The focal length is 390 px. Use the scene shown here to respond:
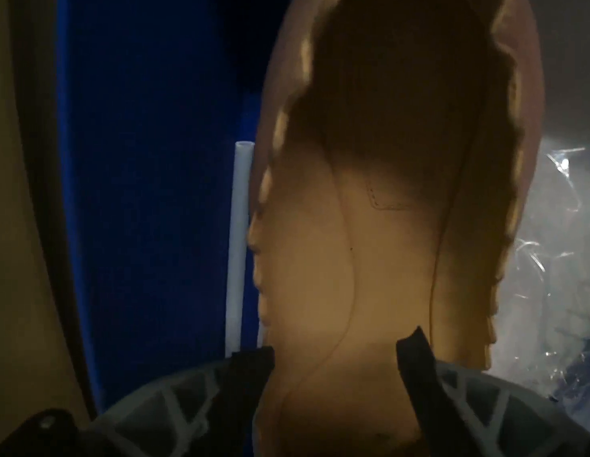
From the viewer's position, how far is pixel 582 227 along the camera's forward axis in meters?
0.12

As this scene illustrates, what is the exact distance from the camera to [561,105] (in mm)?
108

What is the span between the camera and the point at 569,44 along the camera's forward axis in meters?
0.10

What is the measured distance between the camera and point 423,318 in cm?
12.9

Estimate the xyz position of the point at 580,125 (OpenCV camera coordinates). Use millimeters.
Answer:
(88, -33, 109)

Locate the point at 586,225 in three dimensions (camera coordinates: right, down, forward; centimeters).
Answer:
(9.8, -0.2, 11.7)

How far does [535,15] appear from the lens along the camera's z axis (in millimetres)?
102

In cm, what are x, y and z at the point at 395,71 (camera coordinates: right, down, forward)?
(2.8, -4.5, 10.9)

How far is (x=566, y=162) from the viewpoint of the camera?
11.3 centimetres

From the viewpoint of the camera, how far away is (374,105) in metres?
0.11

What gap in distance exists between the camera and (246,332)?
157mm

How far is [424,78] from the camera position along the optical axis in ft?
0.35
